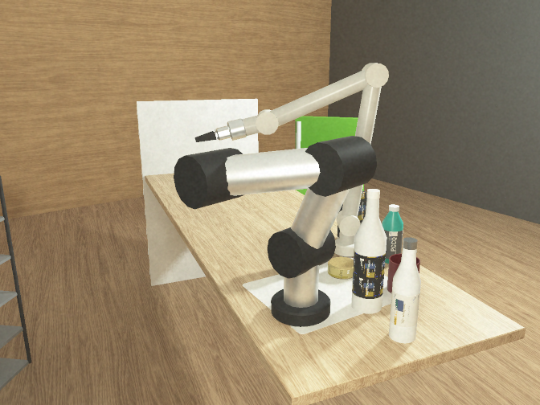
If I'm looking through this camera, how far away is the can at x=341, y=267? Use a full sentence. From where the picture was taken, the can at x=341, y=267 is about 4.5 ft away.
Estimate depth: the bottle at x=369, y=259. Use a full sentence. The bottle at x=369, y=259 lies at roughly 3.7 ft from the camera.
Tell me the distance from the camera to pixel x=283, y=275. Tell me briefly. The distance from the camera to pixel x=283, y=275 is 3.7 ft.
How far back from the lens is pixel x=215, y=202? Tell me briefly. Measured from the camera, pixel x=215, y=202 is 3.3 ft away.
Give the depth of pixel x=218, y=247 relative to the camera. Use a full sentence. The distance from the camera to pixel x=218, y=247 comes out to 5.3 ft.
